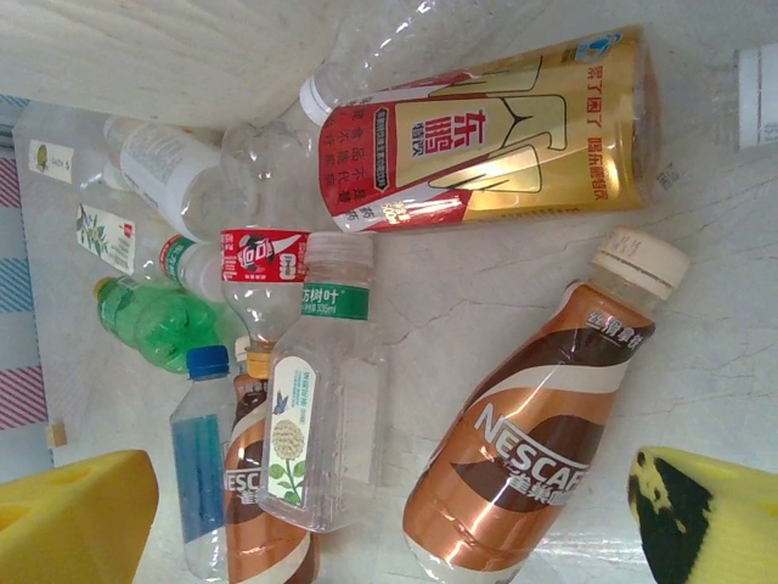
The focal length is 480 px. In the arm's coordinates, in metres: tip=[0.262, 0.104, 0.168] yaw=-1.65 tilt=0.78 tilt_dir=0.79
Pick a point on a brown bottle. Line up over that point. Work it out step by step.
Brown bottle: at (535, 426)
Spot straight below the gripper: (568, 387)
Error right in the image ≈ -0.011 m
Error up in the image ≈ -0.015 m
Image right, in the arm's axes = (cos(yaw), sin(yaw)) = (cos(-1.65), sin(-1.65)) = (-0.079, -0.997)
Image up, in the arm's axes = (-sin(yaw), cos(yaw)) = (0.997, -0.079)
Move = error right * image right + error up * image up = -0.011 * (-0.079, -0.997) + (-0.015) * (0.997, -0.079) = (-0.014, 0.012) m
Target = tip + move = (0.262, 0.104) + (-0.014, 0.012) = (0.248, 0.116) m
Length of the move = sqrt((-0.014)^2 + 0.012^2) = 0.018 m
Lined up before moving (within 0.02 m)? 0.018 < 0.02, so yes
